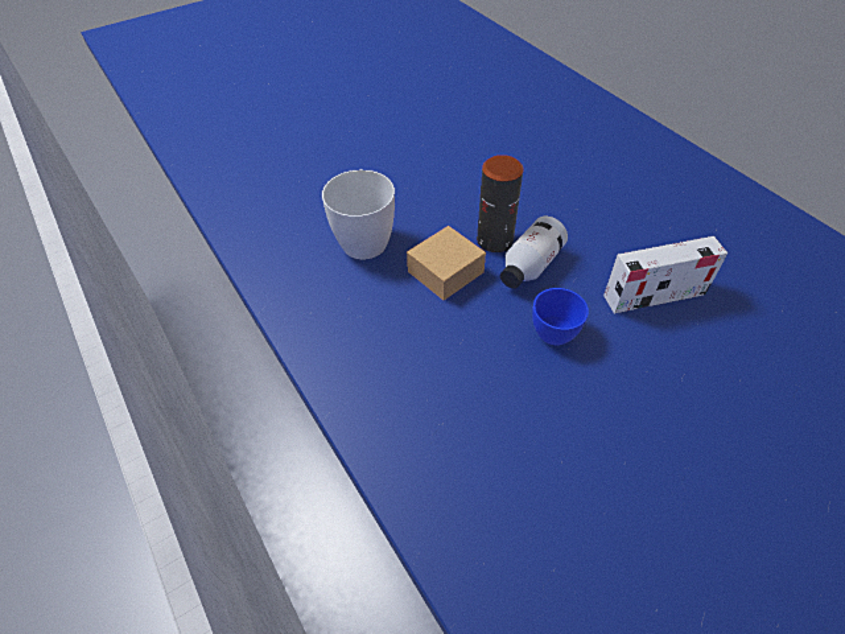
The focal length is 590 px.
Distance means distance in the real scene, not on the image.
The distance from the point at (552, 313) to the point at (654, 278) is 5.2 inches.
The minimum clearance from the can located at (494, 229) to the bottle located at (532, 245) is 0.5 inches.
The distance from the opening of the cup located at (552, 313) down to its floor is 1.7 inches.
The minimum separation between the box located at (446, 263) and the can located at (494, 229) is 1.2 inches.
